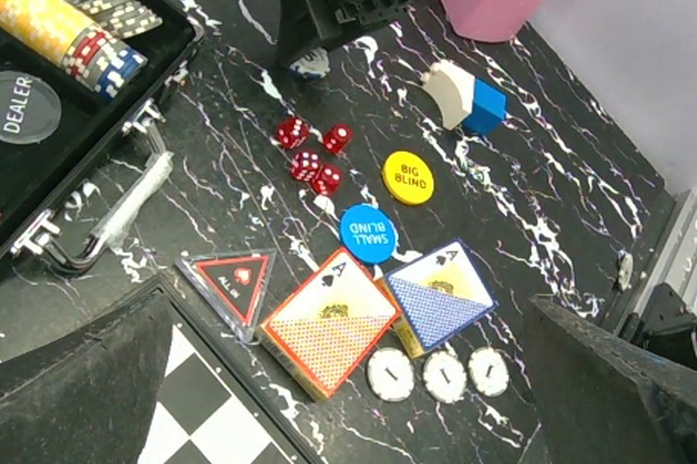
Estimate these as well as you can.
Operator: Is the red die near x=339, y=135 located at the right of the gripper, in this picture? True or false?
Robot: false
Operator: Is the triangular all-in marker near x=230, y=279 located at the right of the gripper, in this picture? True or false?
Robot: false
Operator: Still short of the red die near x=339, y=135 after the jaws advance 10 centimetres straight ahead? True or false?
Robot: true
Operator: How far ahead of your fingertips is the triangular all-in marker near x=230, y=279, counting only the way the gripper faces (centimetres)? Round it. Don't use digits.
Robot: fifteen centimetres
